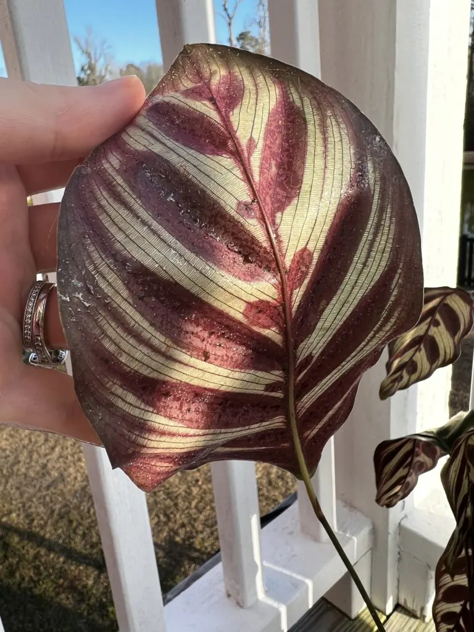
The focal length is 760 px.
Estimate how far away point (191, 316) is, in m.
0.152
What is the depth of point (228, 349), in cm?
15.6
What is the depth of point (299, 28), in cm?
28.3
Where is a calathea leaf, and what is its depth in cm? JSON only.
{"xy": [232, 266], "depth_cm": 15.1}
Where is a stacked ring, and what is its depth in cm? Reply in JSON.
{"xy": [37, 329], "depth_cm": 20.5}
